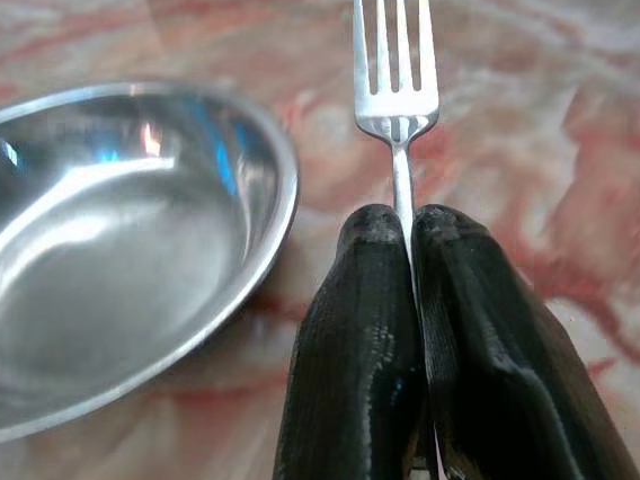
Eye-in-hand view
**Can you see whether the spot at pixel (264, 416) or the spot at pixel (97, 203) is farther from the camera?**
the spot at pixel (97, 203)

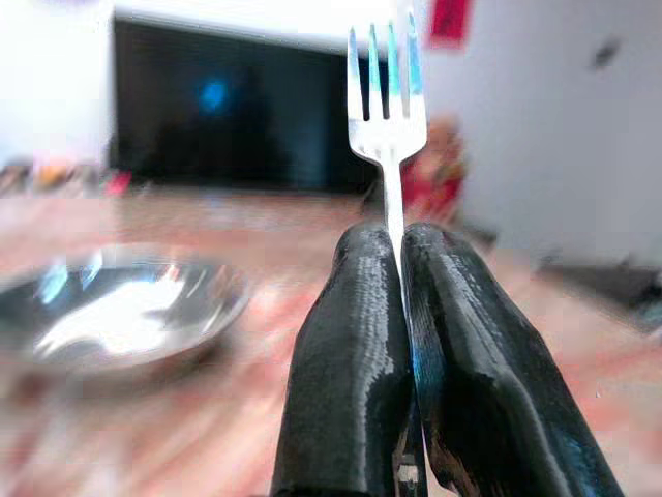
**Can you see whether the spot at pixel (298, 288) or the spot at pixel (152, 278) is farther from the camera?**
the spot at pixel (298, 288)

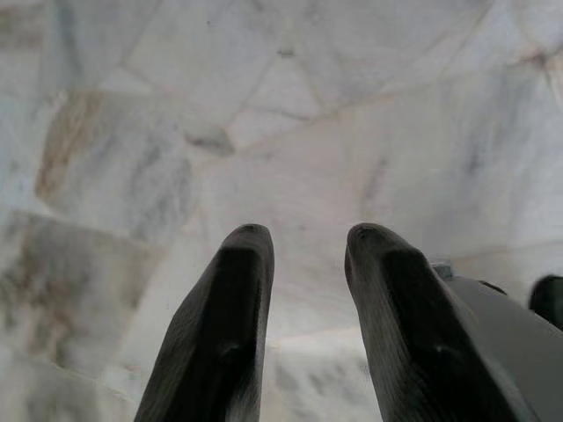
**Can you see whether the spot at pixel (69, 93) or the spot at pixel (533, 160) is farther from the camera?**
the spot at pixel (69, 93)

